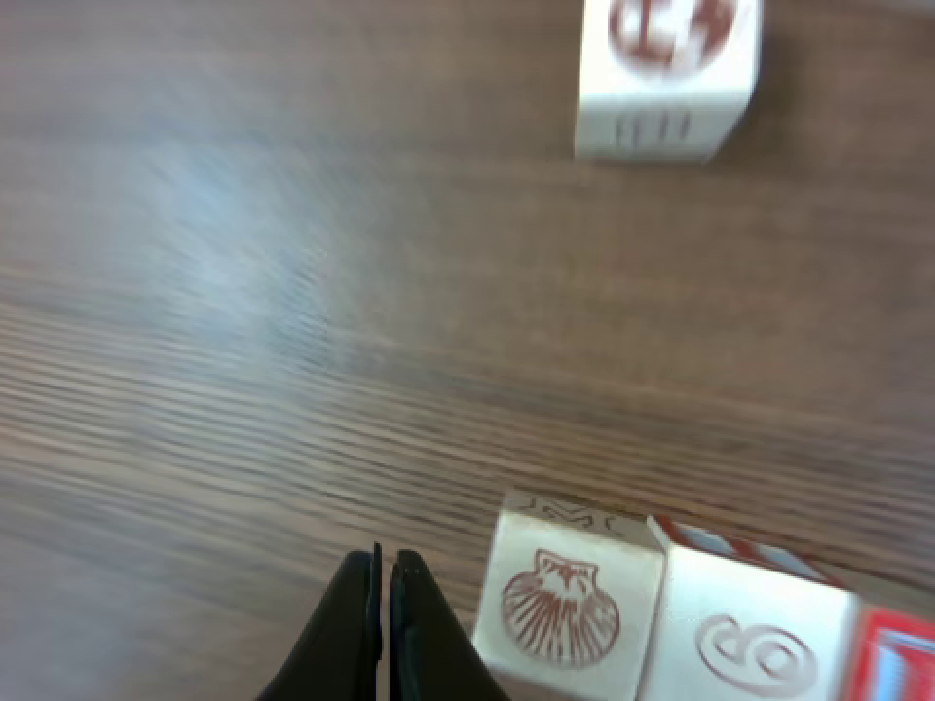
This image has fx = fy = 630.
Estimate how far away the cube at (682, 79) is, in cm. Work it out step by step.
Physical size ≈ 3.0 cm
Edge pixels: (581, 79), (756, 79)
Apparent size = 756 − 581 = 175 px
Distance from the camera = focal length × physical size / apparent size = 630 × 3.0 / 175 = 10.8 cm
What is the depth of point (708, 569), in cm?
11.0
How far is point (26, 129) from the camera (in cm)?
19.2
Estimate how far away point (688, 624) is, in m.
0.11
